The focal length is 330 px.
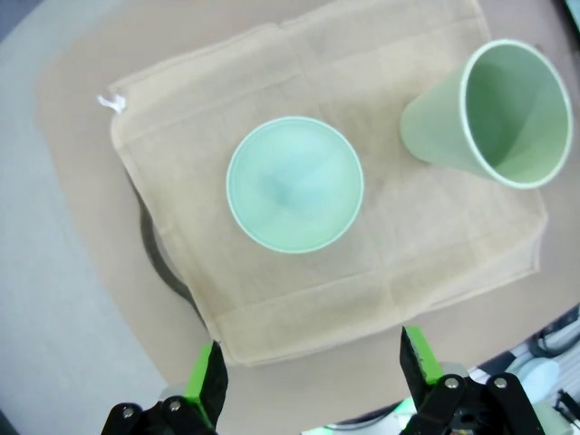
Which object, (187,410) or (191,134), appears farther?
(191,134)

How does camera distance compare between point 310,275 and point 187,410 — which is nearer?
point 187,410

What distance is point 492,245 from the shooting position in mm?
309

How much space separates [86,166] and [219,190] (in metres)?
0.151

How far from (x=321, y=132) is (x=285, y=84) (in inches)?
2.52

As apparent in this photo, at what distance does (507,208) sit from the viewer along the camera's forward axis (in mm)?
303

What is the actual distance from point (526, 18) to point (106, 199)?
549 millimetres

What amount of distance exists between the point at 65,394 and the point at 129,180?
35.3 cm

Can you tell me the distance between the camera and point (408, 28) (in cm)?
27.7

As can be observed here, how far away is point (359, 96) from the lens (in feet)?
0.963

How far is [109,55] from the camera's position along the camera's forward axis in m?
0.281

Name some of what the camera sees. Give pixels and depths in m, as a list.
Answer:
- green bowl [295,185]: 0.288 m

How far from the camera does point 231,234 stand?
0.322 metres

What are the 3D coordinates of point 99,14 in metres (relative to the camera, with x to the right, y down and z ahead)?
(-0.205, -0.231, 0.269)

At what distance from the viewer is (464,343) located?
35.4 cm

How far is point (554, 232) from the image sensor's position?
32.6 centimetres

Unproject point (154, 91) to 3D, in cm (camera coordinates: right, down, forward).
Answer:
(-12.8, -13.0, 28.9)
